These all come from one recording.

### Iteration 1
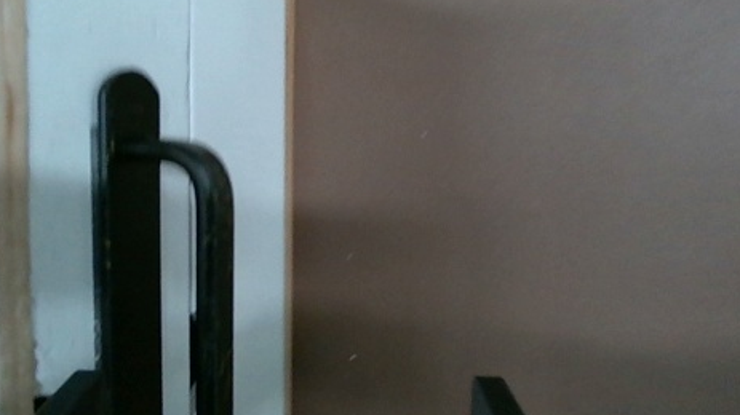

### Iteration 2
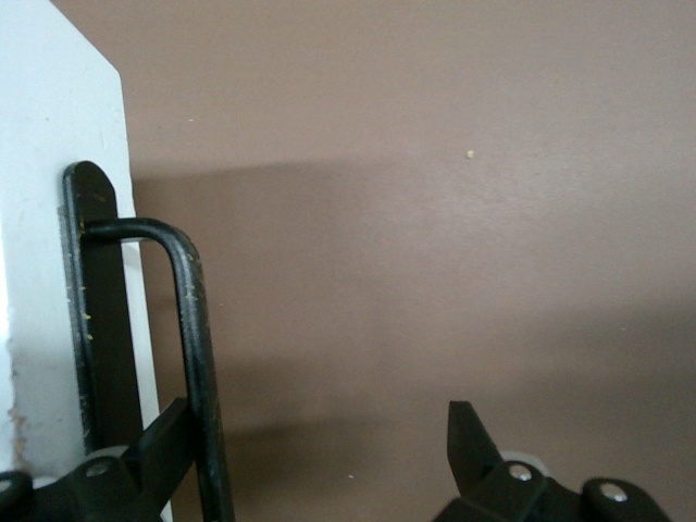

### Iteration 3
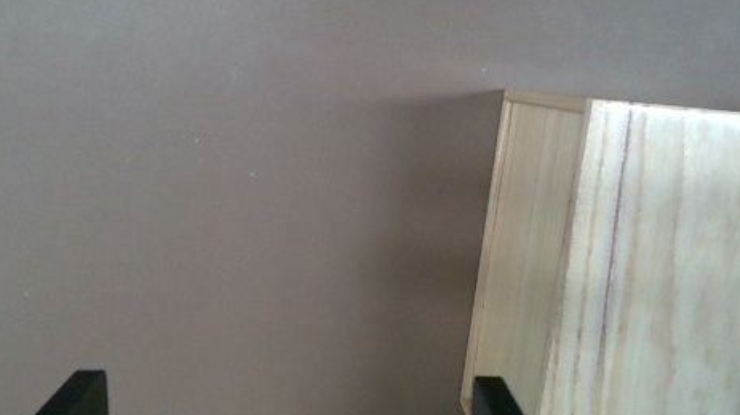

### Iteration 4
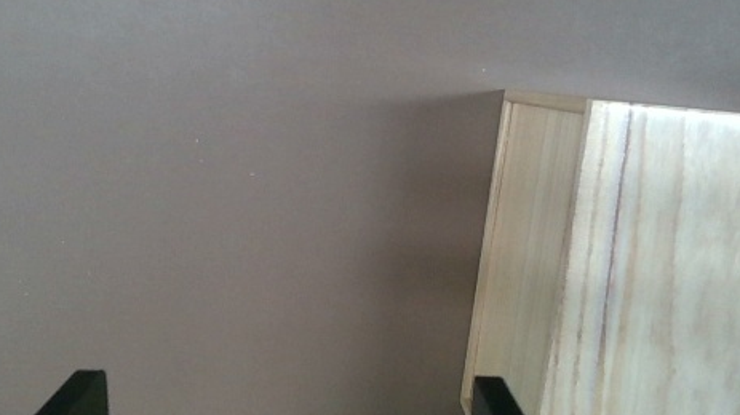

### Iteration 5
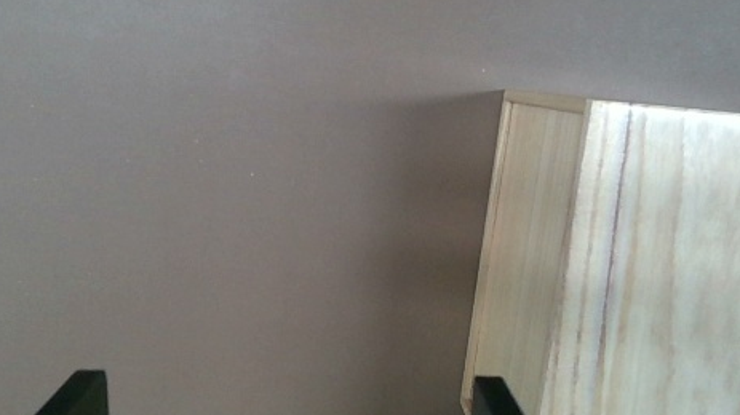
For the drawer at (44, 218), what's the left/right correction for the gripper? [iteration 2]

About 0.093 m left, I think.

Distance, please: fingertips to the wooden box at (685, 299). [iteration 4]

About 0.390 m from the wooden box at (685, 299).

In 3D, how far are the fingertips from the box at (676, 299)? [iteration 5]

Around 0.387 m to the box at (676, 299).

